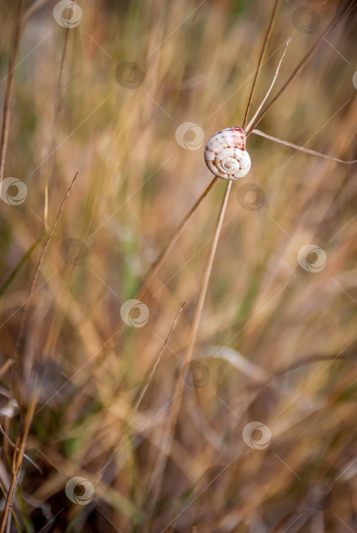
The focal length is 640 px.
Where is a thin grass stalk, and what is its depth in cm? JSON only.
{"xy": [188, 353], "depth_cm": 19.1}
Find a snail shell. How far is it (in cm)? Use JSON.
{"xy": [227, 154], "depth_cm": 16.2}
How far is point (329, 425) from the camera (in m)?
0.231
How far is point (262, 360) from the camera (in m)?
0.255
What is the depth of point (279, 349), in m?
0.259
